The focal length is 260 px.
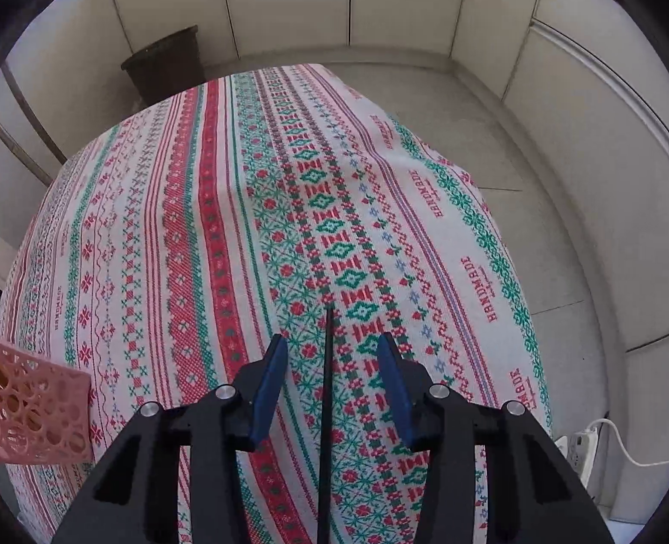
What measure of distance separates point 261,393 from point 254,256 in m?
0.084

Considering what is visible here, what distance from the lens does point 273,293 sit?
13.6 cm

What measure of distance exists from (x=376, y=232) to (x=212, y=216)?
0.101m

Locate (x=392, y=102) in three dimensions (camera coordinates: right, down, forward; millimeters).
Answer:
(172, -503, 654)

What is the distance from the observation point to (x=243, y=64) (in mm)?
720

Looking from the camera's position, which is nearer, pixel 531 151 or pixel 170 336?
pixel 170 336

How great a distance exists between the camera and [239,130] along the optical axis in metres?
0.185

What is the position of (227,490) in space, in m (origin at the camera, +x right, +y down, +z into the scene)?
(-0.024, 0.049, 0.040)

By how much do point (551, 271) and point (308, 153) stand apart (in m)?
0.552

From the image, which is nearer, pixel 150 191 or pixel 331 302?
pixel 331 302

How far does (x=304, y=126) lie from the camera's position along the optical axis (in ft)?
0.604

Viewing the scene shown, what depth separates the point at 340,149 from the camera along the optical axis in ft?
0.558

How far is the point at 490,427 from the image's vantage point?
0.205 feet

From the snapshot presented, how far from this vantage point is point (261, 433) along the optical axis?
70mm

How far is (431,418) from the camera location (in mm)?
68

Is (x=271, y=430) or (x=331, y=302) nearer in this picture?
(x=271, y=430)

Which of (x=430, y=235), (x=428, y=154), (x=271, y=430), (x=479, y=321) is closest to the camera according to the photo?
(x=271, y=430)

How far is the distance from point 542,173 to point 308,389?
30.22 inches

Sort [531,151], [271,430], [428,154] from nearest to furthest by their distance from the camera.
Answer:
1. [271,430]
2. [428,154]
3. [531,151]

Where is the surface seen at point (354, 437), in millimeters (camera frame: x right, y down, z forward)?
(9, 77, 105)

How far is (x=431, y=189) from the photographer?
16.7cm

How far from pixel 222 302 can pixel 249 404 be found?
7.3 cm

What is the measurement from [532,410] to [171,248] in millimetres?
239
